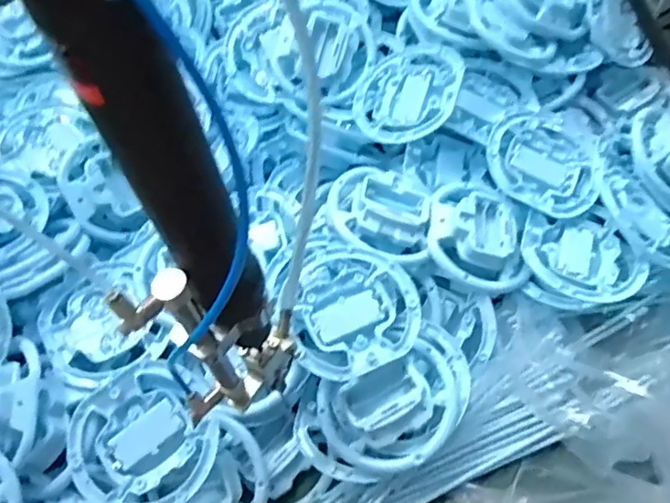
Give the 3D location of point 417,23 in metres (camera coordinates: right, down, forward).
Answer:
(0.084, -0.232, 0.611)

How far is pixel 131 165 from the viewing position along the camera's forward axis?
0.728 ft

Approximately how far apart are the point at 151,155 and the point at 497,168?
362 millimetres

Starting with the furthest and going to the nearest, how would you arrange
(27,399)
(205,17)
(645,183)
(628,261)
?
1. (205,17)
2. (645,183)
3. (628,261)
4. (27,399)

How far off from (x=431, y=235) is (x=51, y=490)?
13.55 inches

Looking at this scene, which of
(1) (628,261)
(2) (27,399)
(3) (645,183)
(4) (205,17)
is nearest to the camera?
(2) (27,399)

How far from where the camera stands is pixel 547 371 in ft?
1.576

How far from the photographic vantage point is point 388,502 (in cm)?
44.3

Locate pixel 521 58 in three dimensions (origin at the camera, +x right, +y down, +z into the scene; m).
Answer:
(0.176, -0.182, 0.571)

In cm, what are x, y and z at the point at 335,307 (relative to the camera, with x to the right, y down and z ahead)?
(0.0, 4.3, 46.1)

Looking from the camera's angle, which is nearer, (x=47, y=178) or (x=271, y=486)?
(x=271, y=486)

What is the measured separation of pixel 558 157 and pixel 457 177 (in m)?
0.092

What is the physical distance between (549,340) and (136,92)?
1.318 feet

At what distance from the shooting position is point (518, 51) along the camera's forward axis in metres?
0.570

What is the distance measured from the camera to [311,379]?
0.477 m

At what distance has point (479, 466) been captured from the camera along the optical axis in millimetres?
456

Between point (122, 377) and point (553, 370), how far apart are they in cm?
33.2

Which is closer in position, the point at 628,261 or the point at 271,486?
the point at 271,486

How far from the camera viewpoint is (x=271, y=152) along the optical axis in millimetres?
592

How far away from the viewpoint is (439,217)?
1.656 feet

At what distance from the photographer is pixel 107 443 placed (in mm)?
422

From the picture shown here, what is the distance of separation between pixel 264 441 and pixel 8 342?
208mm

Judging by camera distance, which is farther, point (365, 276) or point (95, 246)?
point (95, 246)
